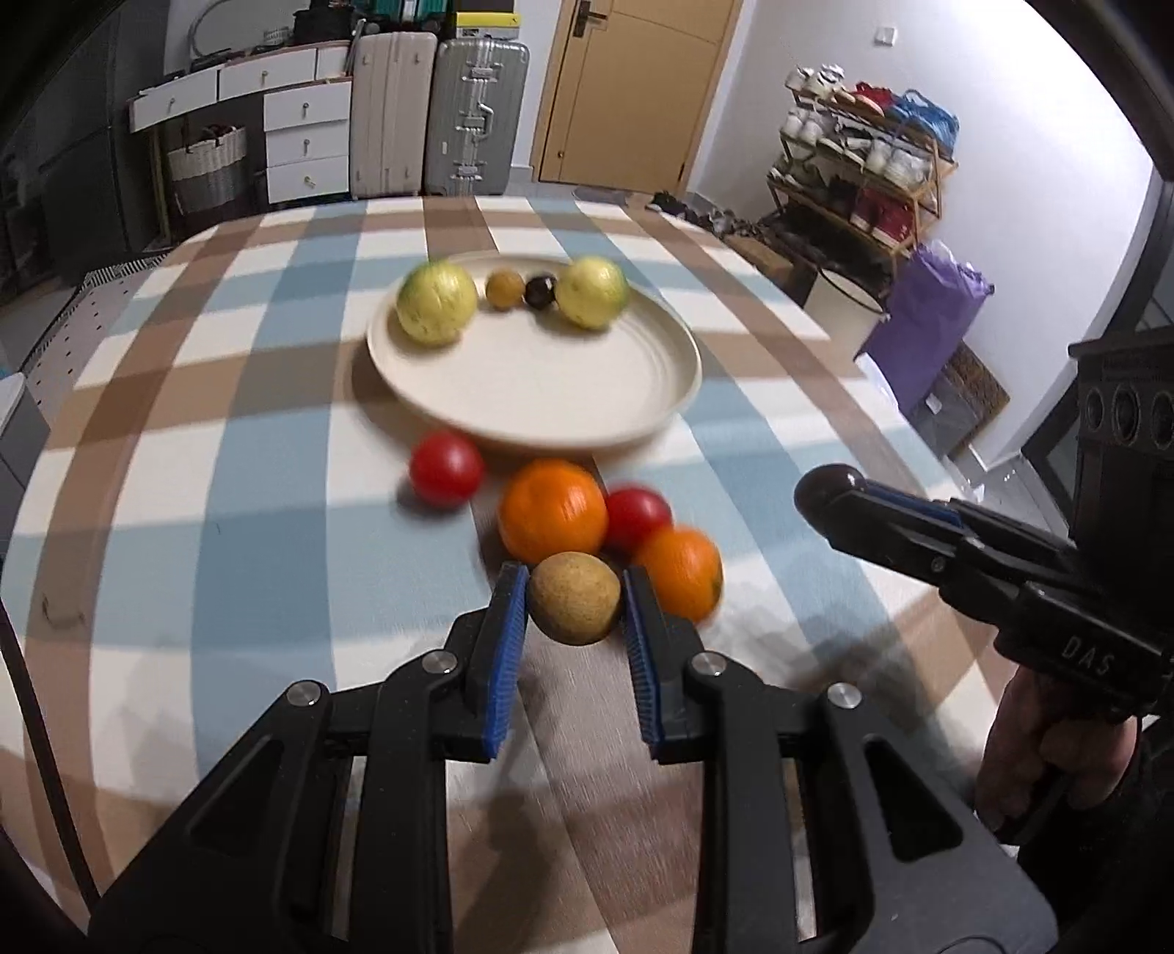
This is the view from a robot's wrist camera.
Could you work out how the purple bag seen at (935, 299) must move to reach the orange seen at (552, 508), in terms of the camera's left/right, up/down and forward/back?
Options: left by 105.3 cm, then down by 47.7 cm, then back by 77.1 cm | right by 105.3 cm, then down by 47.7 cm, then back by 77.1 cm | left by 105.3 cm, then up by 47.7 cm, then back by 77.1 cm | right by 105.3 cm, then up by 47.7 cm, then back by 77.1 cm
left by 105.3 cm, then down by 47.7 cm, then back by 77.1 cm
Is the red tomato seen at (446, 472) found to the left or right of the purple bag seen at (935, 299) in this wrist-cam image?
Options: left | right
left
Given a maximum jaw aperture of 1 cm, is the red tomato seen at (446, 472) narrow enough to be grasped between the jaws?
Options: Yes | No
No
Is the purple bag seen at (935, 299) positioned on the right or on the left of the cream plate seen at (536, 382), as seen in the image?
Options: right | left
right
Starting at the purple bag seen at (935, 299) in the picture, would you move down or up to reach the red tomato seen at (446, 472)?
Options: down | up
down
